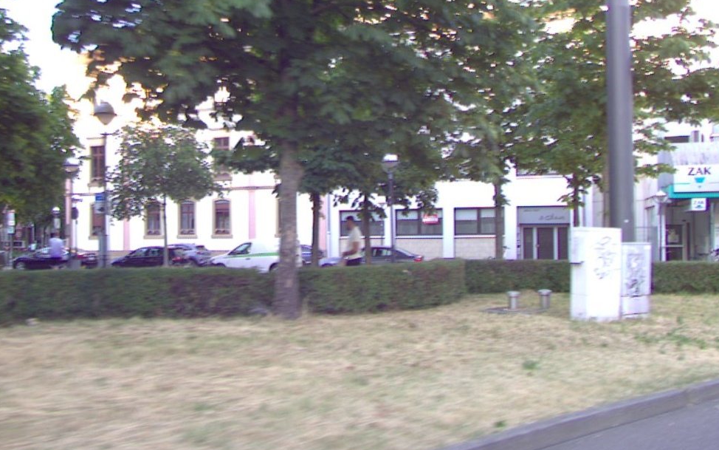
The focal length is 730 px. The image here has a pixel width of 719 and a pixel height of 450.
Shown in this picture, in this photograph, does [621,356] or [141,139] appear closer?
[621,356]

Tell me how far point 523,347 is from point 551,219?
108 feet

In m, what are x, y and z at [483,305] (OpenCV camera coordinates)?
(2.08, 1.35, 13.26)

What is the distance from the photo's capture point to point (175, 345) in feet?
25.8

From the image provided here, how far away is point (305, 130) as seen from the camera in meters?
11.4

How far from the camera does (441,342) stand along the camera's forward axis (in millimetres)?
8680

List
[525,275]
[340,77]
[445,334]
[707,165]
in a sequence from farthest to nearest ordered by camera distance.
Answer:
1. [707,165]
2. [525,275]
3. [340,77]
4. [445,334]

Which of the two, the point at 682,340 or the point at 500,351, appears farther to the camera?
the point at 682,340

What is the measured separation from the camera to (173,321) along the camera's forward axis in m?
10.1

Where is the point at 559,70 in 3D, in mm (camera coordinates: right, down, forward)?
(3668, -2789, 14635)

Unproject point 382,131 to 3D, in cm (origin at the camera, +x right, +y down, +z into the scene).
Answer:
(33, -140, 1156)

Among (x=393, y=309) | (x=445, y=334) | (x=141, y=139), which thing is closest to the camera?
(x=445, y=334)

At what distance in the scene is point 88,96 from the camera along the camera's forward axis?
9.05 meters

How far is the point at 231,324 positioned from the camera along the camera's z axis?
9814 mm

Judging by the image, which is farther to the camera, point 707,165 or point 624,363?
point 707,165

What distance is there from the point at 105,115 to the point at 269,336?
5406 millimetres

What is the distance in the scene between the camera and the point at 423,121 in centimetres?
1140

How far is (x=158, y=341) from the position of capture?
824 cm

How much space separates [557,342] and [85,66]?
22.4 ft

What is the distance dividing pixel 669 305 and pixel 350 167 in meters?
9.84

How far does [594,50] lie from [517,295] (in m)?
5.35

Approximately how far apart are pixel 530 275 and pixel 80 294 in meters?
10.9

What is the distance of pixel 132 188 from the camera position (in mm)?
30838
